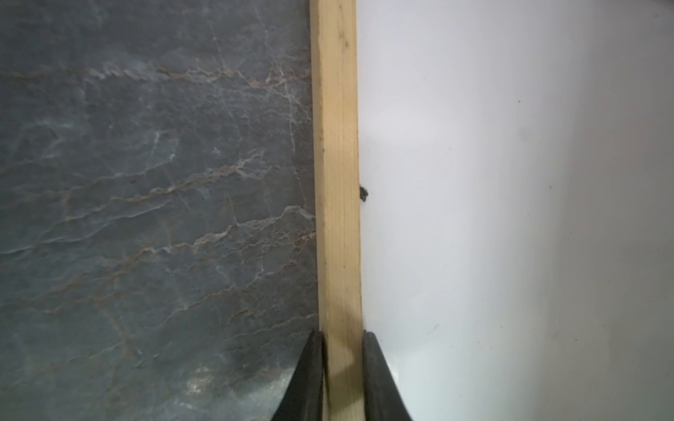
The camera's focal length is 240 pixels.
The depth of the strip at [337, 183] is 0.084 m.
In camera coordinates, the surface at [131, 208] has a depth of 0.086 m.
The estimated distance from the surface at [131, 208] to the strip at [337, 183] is 0.076 m.
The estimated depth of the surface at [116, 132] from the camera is 0.084 m.
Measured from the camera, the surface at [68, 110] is 0.080 m away.
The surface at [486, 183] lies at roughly 0.108 m from the camera.
